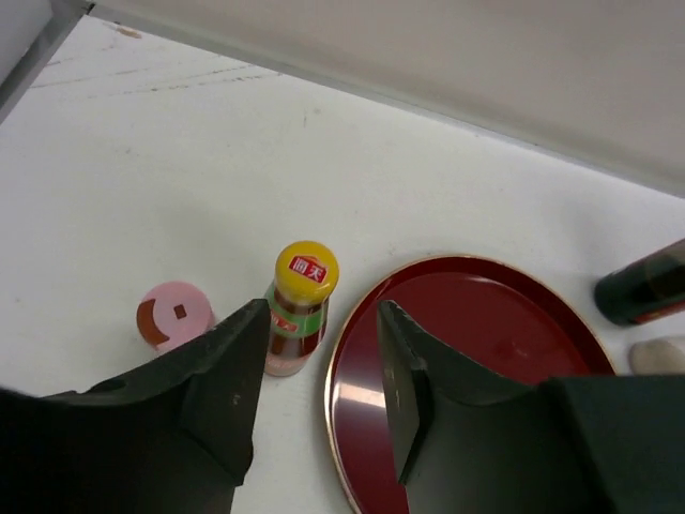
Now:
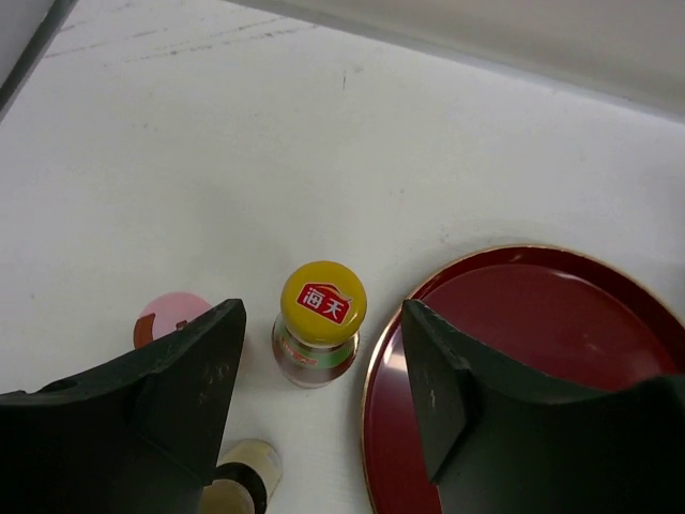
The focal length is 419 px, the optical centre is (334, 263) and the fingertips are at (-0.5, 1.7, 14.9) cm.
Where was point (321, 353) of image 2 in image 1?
[303, 316]
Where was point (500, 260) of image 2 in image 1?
[440, 268]
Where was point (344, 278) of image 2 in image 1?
[322, 252]
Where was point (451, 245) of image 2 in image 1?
[397, 257]
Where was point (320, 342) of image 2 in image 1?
[303, 302]
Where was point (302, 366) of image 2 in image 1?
[284, 336]
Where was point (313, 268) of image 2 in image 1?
[299, 245]
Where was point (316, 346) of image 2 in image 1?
[300, 304]
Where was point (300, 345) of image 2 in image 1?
[287, 307]
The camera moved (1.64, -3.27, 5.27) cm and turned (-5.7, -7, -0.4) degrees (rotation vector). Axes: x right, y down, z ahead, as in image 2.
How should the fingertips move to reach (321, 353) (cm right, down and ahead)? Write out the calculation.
In image 1: (303, 316)
Lens distortion: small
Without the rotation = (303, 316) rotated by (5.7, 7, 0.4) degrees = (354, 274)
Disparity in y = 274 - 353 = -79 px
Pixels from centre = 274 - 263 = 11 px
Depth = (focal length * move down - pixels from centre * move ahead) / disparity = (419 * (-3.27) - 11 * 5.27) / (-79) = (-1370.13 - 57.97) / (-79) = -1428.1 / (-79) = 18.1 cm
Right of the camera = (x - centre x) * depth / focal length = (321 - 334) * 18.1 / 419 = -0.6 cm
Down from the camera = (y - centre y) * depth / focal length = (353 - 263) * 18.1 / 419 = 3.9 cm
Offset = (right, down, depth) - fingertips = (-0.6, 3.9, 18.1) - (-0.5, 1.7, 14.9) = (-0.1, 2.2, 3.2) cm
Would the fingertips close on that exact spot? no
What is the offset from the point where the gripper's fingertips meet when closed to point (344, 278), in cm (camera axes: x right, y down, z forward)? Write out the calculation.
In image 1: (322, 252)
Lens distortion: small
Without the rotation = (322, 252) rotated by (5.7, 7, 0.4) degrees = (374, 210)
Disparity in y = 210 - 278 = -68 px
Pixels from centre = 210 - 263 = -53 px
Depth = (focal length * move down - pixels from centre * move ahead) / disparity = (419 * (-3.27) - (-53) * 5.27) / (-68) = (-1370.13 - (-279.31)) / (-68) = -1090.82 / (-68) = 16.0 cm
Right of the camera = (x - centre x) * depth / focal length = (344 - 334) * 16.0 / 419 = 0.4 cm
Down from the camera = (y - centre y) * depth / focal length = (278 - 263) * 16.0 / 419 = 0.6 cm
Offset = (right, down, depth) - fingertips = (0.4, 0.6, 16.0) - (-0.5, 1.7, 14.9) = (0.9, -1.1, 1.1) cm
Would the fingertips close on that exact spot? maybe
